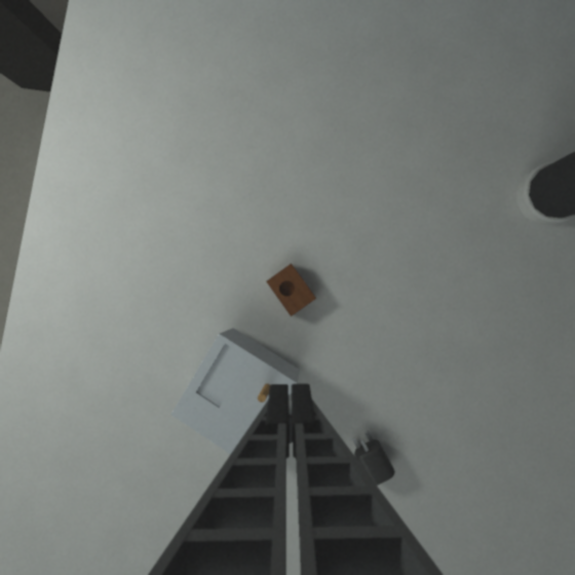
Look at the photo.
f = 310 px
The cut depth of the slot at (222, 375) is 5 mm.
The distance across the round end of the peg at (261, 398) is 11 mm.
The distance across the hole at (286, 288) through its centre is 24 mm.
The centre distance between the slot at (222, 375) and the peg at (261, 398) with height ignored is 65 mm.
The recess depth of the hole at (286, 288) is 13 mm.
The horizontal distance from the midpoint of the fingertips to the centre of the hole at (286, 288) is 63 mm.
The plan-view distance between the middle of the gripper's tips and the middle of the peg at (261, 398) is 98 mm.
